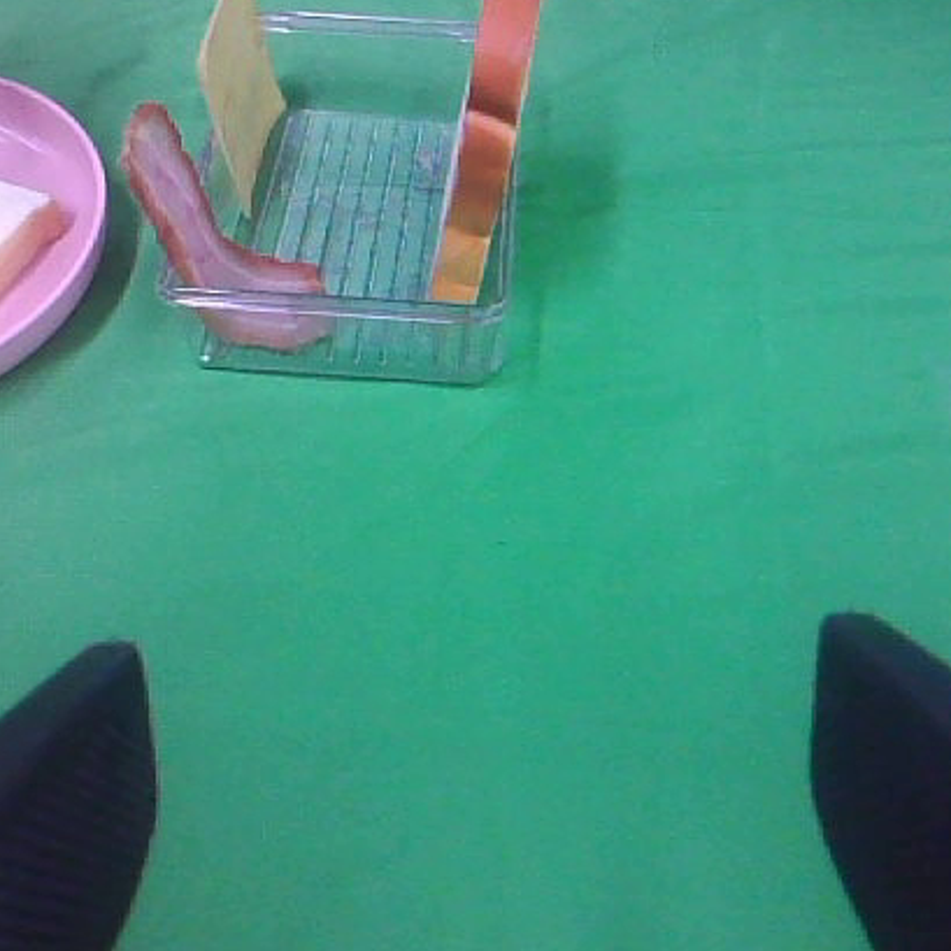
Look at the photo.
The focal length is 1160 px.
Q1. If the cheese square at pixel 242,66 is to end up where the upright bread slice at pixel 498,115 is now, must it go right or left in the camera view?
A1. right

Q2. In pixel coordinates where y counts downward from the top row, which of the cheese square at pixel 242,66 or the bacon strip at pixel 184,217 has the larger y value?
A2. the bacon strip

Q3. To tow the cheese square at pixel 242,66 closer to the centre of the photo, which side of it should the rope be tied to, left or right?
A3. right

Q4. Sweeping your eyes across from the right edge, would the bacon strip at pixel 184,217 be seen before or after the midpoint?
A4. after

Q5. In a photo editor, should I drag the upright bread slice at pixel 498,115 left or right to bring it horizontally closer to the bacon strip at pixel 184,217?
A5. left

